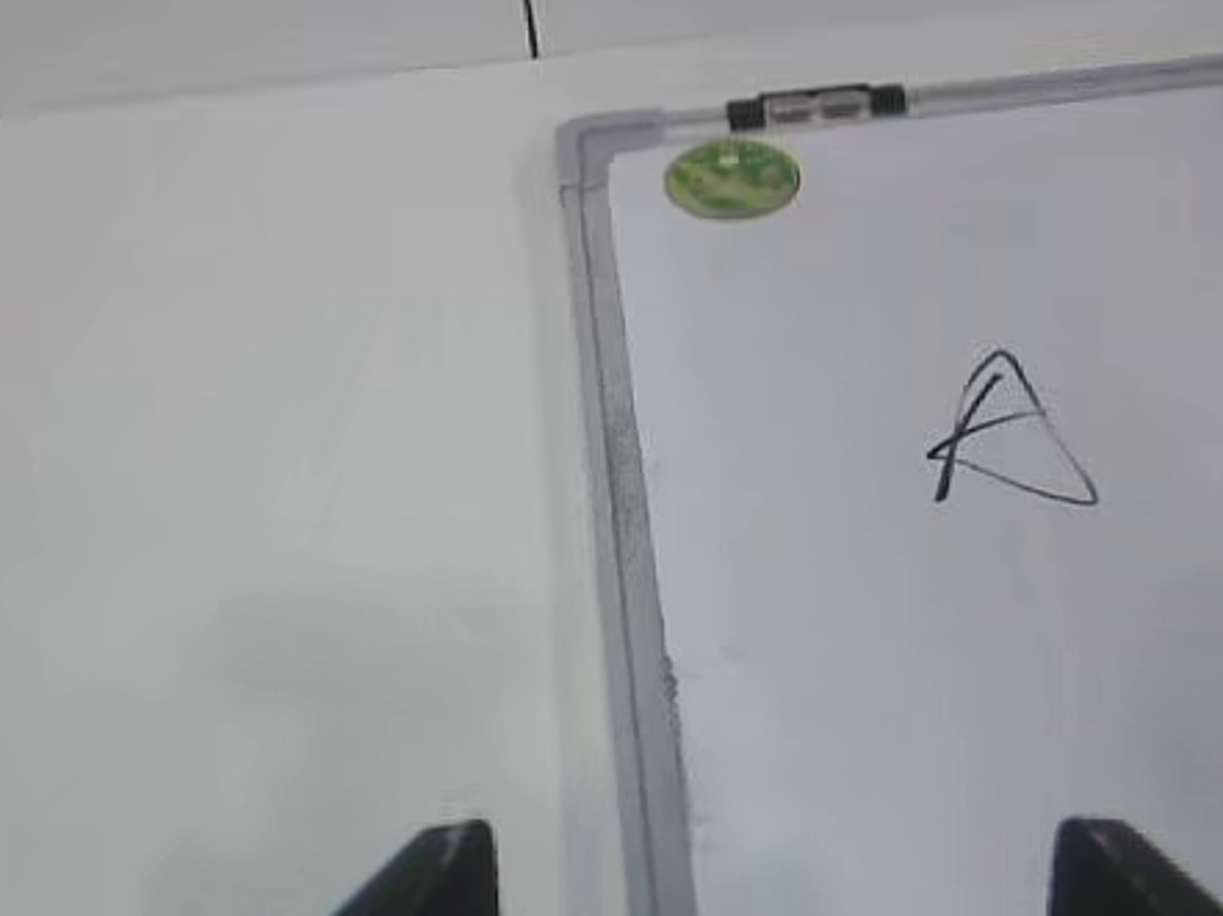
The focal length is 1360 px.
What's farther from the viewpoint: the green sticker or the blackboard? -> the green sticker
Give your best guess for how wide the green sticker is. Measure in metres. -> 0.044 meters
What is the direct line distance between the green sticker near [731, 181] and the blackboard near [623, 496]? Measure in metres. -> 0.131 meters
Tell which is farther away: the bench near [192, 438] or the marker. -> the marker
